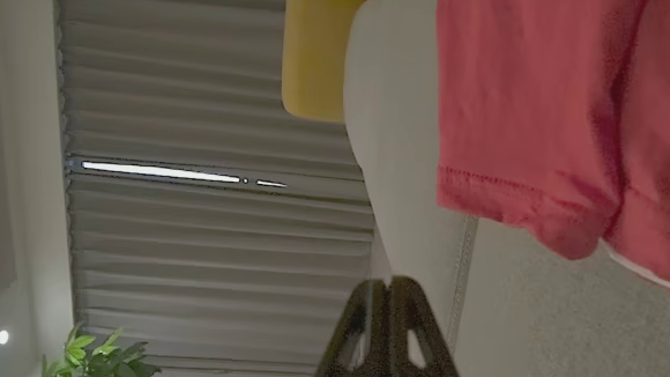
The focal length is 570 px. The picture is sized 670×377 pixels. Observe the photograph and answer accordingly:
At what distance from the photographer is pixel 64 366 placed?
336.5 cm

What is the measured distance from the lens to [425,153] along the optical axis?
26.06 inches

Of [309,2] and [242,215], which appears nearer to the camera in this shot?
[309,2]

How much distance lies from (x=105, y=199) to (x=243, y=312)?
1194 mm

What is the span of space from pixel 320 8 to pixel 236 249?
1880mm

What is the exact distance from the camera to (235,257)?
399.6 cm

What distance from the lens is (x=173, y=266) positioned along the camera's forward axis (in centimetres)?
401.0

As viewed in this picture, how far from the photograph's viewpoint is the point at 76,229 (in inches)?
155.08

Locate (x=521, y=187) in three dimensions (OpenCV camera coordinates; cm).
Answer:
(6.7, 0.0, 20.0)

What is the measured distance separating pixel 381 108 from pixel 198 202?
9.878ft

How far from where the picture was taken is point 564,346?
232 mm

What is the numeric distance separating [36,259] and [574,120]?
428.8 centimetres

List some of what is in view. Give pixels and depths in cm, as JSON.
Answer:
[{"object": "garment", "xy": [600, 20], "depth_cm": 14.7}]

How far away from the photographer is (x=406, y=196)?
2.444 ft

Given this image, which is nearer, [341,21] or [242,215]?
[341,21]

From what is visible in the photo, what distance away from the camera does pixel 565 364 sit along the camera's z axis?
228 millimetres

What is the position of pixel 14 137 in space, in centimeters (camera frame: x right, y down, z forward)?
(-196.3, -30.6, 368.8)

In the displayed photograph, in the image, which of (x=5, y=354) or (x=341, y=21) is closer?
(x=341, y=21)
